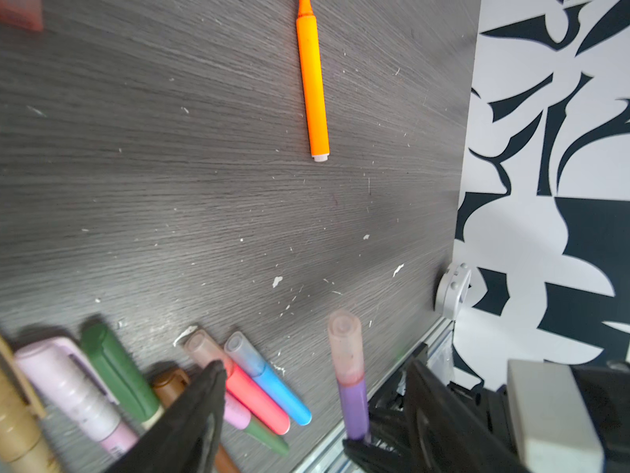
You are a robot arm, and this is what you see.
Ranking the spot at (159, 293) and the spot at (390, 276) by depth, the farther comes out as the spot at (390, 276).
The depth at the spot at (0, 172) is 4.1 in.
Seen from the camera, the spot at (240, 306) lies at a depth of 7.8 in.
The spot at (390, 276) and the spot at (494, 252) are 15.1 in apart.
Of the spot at (494, 252) and the spot at (45, 199), the one sitting further away is the spot at (494, 252).
